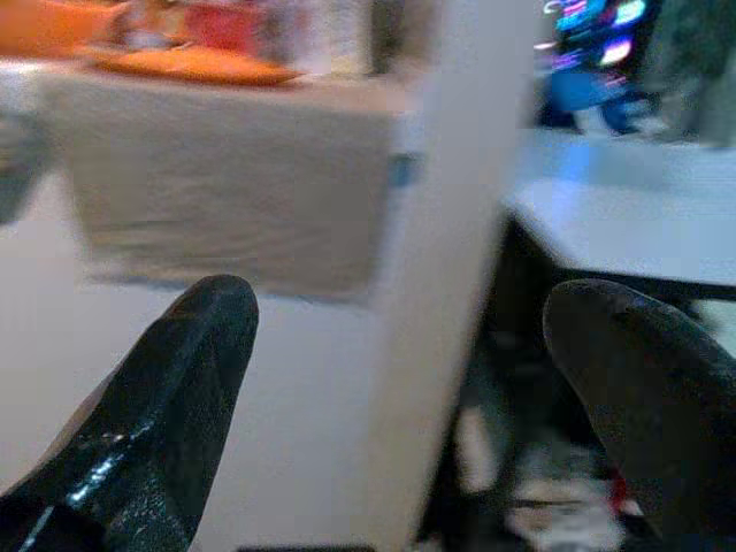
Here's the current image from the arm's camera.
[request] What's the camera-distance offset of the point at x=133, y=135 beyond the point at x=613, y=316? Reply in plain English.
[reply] Estimated 359 mm.
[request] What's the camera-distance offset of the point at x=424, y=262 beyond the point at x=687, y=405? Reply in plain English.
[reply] Estimated 442 mm.
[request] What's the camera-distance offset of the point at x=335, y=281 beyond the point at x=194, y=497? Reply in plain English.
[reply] Estimated 452 mm.
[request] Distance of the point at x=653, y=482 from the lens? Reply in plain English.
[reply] 74 mm from the camera.
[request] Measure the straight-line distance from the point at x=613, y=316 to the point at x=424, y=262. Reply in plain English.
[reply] They're about 427 mm apart.
